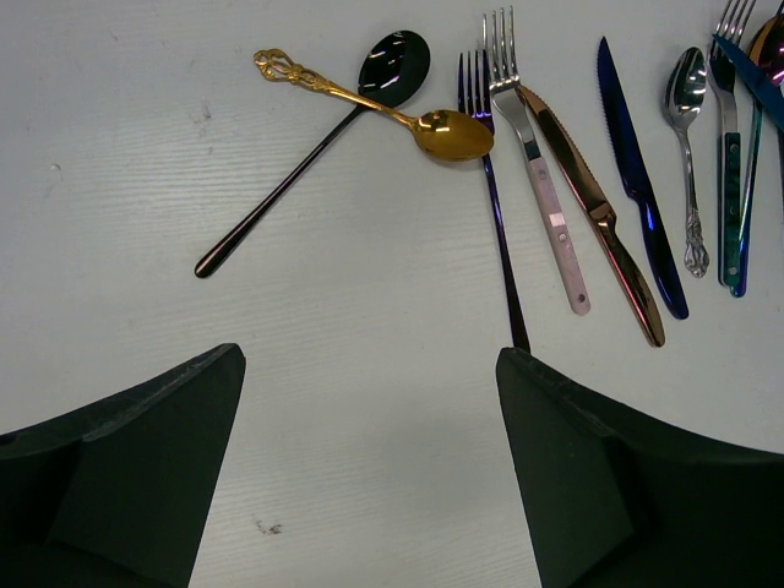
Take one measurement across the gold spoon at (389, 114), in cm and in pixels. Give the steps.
Physical size ~ 15.7 cm
Edges: (260, 69), (489, 149)
Size in the image = sqrt((489 - 260)**2 + (149 - 69)**2) = 243 px
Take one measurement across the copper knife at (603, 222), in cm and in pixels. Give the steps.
Physical size ~ 20.4 cm
Edges: (534, 93), (665, 339)
Size in the image = sqrt((665 - 534)**2 + (339 - 93)**2) = 279 px
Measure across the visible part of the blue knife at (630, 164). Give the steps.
Physical size ~ 20.2 cm
Edges: (597, 55), (678, 318)
Size in the image = sqrt((678 - 597)**2 + (318 - 55)**2) = 275 px
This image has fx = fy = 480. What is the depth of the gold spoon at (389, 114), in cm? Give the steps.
Depth = focal length * physical size / size in the image = 480 * 15.7 / 243 = 31.0 cm
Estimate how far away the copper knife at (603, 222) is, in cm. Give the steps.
Depth = focal length * physical size / size in the image = 480 * 20.4 / 279 = 35.1 cm
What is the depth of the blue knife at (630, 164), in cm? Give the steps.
Depth = focal length * physical size / size in the image = 480 * 20.2 / 275 = 35.3 cm
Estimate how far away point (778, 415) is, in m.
0.375
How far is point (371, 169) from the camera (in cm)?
32.0
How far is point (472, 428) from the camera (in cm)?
33.5
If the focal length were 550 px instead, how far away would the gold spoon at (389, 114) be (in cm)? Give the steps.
Depth = focal length * physical size / size in the image = 550 * 15.7 / 243 = 35.5 cm
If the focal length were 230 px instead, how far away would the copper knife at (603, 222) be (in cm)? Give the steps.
Depth = focal length * physical size / size in the image = 230 * 20.4 / 279 = 16.8 cm
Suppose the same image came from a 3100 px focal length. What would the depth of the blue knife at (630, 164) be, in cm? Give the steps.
Depth = focal length * physical size / size in the image = 3100 * 20.2 / 275 = 227.7 cm
